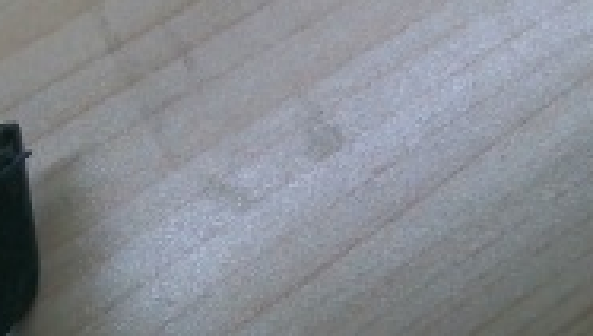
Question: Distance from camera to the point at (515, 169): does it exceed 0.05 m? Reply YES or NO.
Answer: YES

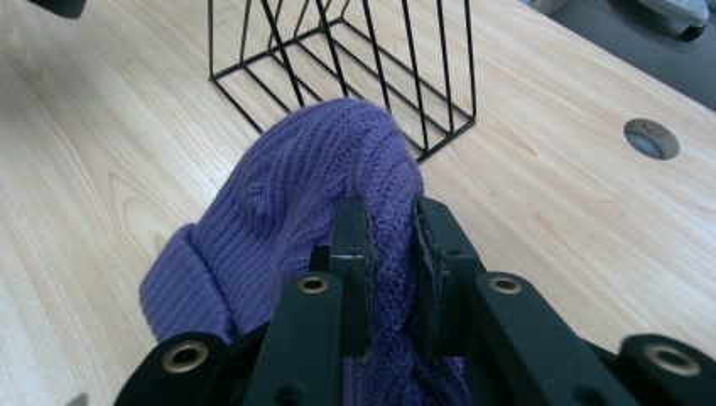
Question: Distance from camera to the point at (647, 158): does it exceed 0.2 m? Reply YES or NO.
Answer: YES

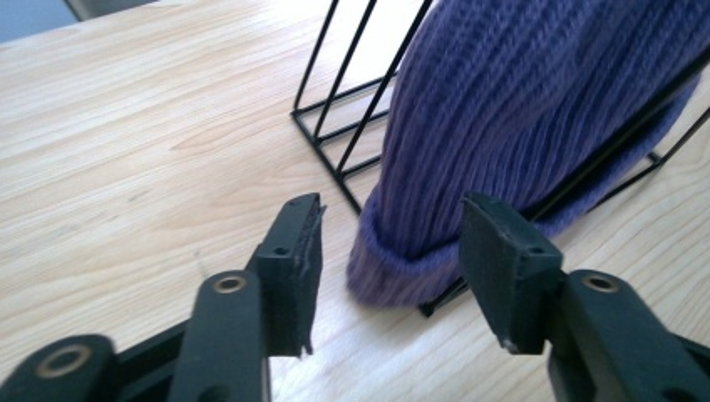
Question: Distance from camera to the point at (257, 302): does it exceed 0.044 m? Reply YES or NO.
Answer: YES

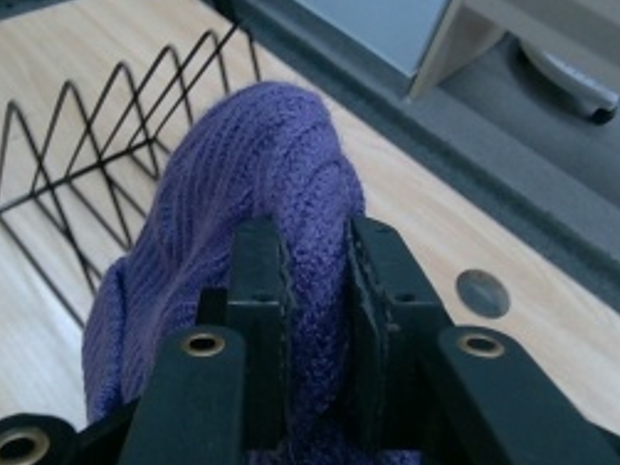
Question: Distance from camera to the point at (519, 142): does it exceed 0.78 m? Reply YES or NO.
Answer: YES

